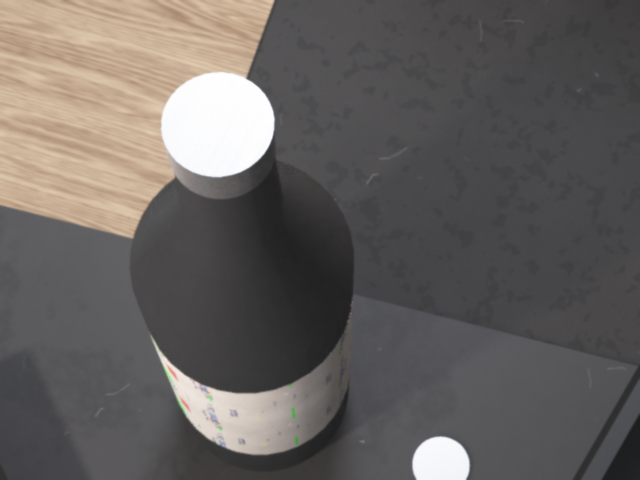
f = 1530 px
the bottle at 245,282 / the spot at pixel 254,469 distance	0.222 m
camera-to-bottle at 245,282 distance	0.474 m
the spot at pixel 114,399 depth value	0.692 m
viewer distance to the spot at pixel 113,222	1.566 m
